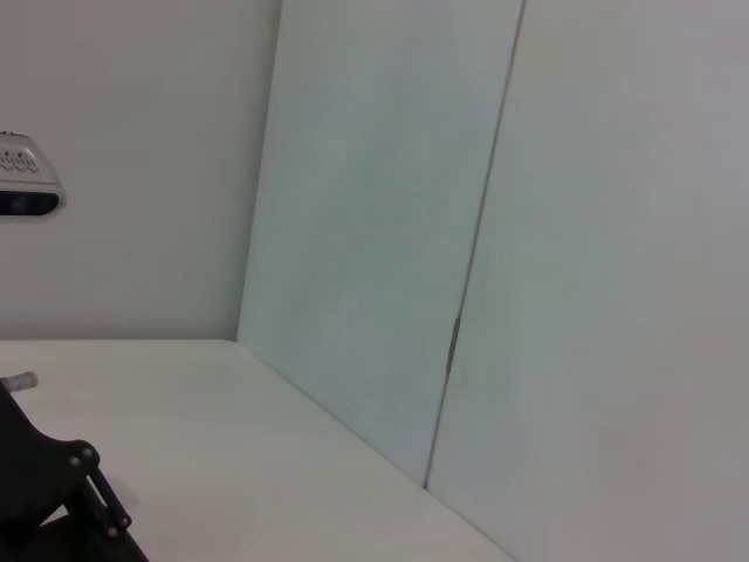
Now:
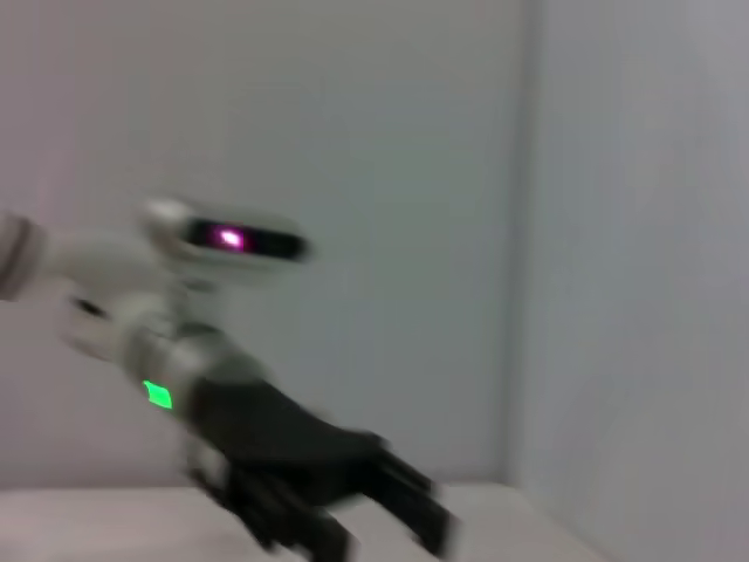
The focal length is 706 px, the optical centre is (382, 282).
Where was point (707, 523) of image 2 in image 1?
[391, 366]
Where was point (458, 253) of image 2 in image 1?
[178, 107]
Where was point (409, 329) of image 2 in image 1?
[121, 185]
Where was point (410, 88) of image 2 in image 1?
out of view
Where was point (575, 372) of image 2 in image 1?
[292, 236]
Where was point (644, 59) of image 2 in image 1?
out of view
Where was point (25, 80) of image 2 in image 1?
out of view
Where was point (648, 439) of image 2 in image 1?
[351, 295]
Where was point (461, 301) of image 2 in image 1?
[181, 159]
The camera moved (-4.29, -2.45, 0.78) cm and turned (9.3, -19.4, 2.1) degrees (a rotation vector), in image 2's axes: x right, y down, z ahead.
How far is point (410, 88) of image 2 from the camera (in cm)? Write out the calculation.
Match in image 1: out of view, so can't triangulate
Depth ≈ 81.8 cm
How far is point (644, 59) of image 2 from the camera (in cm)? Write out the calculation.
Match in image 1: out of view, so can't triangulate
Depth ≈ 71.7 cm
